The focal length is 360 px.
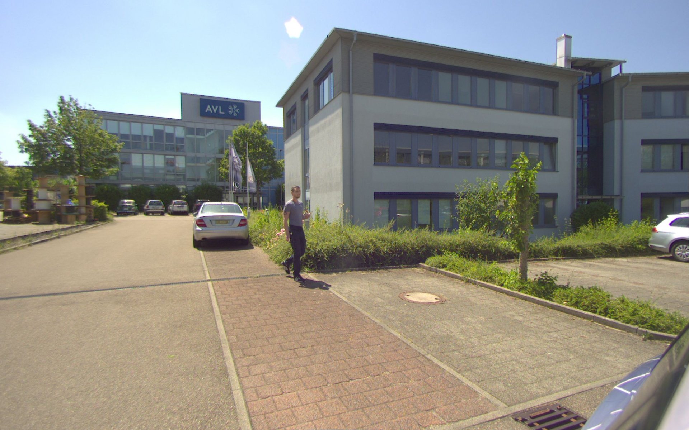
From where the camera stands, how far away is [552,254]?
10513mm

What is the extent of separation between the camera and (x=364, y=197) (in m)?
16.8

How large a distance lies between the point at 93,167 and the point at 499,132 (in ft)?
116

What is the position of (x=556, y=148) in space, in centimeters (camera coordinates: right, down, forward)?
(1303, -360, 2142)

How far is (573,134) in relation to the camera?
70.4ft

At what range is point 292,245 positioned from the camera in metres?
6.87

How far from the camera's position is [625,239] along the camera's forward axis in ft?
38.6

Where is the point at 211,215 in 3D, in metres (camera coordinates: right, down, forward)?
(-3.97, 0.13, 11.05)

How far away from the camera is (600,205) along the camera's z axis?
1910cm

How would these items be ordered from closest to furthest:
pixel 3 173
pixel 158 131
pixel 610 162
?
pixel 610 162, pixel 3 173, pixel 158 131

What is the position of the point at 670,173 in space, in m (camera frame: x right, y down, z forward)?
(20.34, -2.23, 21.91)

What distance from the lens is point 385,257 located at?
842 centimetres

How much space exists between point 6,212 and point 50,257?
1749 cm

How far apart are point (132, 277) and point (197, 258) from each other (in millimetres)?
2147

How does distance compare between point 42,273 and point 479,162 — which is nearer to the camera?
point 42,273

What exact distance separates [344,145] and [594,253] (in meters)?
10.3

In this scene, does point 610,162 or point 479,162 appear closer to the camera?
point 479,162

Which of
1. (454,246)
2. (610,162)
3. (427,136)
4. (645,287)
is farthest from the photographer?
(610,162)

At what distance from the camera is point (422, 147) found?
18063 millimetres

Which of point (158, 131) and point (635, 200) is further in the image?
point (158, 131)

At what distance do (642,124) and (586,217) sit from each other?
26.4ft

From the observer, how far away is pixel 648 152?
22244mm

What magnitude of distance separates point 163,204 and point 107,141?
9158 mm
